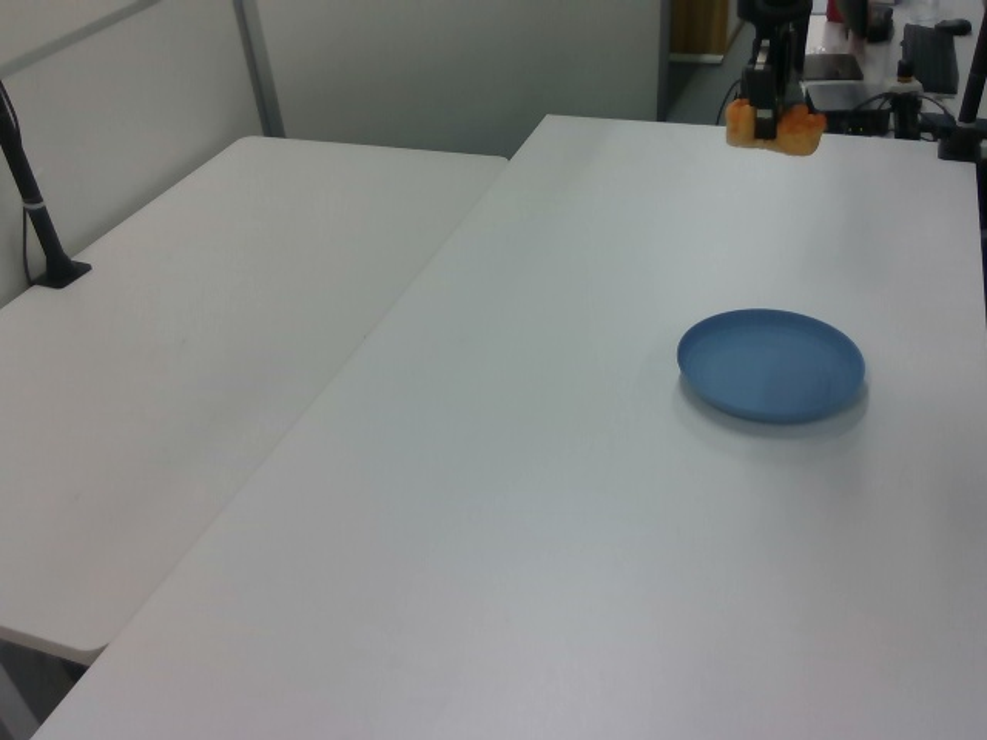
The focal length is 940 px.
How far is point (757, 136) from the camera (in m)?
1.030
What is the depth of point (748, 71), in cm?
95.3
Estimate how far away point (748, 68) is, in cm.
95.0
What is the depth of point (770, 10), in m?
0.934
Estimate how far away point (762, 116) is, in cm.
101.6
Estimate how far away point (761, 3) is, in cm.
93.5
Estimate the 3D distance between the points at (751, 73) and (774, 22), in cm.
5.2
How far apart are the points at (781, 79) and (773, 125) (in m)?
0.054
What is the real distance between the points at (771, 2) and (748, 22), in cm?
3.1
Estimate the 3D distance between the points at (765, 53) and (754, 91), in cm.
3.9
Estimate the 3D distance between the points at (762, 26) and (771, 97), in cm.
7.1
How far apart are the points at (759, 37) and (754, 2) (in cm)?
3.5
